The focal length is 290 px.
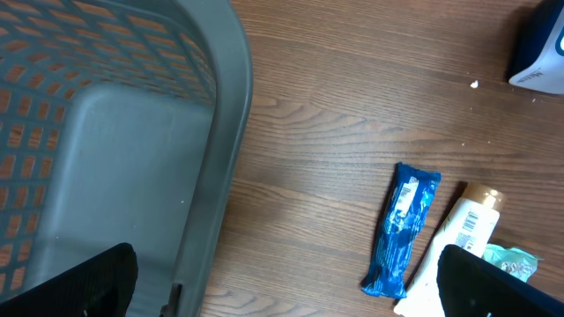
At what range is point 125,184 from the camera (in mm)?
411

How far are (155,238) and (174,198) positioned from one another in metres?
0.063

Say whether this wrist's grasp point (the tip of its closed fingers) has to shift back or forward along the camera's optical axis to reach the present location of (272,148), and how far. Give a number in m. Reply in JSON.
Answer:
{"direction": "forward", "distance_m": 0.319}

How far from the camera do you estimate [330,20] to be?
416mm

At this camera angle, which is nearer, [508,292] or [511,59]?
[508,292]

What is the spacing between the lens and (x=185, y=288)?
131 millimetres

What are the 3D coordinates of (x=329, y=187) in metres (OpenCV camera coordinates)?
(0.066, 0.040, 0.413)

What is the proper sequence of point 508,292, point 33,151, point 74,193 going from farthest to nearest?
point 74,193 → point 33,151 → point 508,292

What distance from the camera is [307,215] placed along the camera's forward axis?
413 millimetres

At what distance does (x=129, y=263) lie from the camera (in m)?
0.091

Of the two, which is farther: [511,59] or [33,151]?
[511,59]

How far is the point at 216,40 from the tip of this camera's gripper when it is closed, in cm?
10.0

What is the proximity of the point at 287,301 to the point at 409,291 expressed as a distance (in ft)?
0.565

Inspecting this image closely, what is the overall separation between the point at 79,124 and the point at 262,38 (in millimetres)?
291

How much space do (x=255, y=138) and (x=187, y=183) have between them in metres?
0.117

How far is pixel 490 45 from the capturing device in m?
0.413

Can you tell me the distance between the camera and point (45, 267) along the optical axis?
0.406 m

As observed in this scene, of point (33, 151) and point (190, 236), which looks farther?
point (33, 151)

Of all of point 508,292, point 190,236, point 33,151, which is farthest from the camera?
point 33,151

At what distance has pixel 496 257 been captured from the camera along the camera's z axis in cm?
38.2

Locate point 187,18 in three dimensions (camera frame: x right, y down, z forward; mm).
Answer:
(-47, -69, 139)

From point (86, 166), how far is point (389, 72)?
0.460 m

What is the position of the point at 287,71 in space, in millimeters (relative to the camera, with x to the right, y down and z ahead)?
(6, -127, 415)

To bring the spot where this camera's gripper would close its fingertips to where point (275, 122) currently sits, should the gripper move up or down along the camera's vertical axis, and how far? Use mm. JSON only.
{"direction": "up", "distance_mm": 87}

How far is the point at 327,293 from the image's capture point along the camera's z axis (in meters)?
0.412

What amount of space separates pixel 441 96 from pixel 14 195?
1.877ft

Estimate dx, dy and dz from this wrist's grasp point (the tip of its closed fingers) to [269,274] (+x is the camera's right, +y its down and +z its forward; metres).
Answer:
(-0.019, 0.133, 0.318)
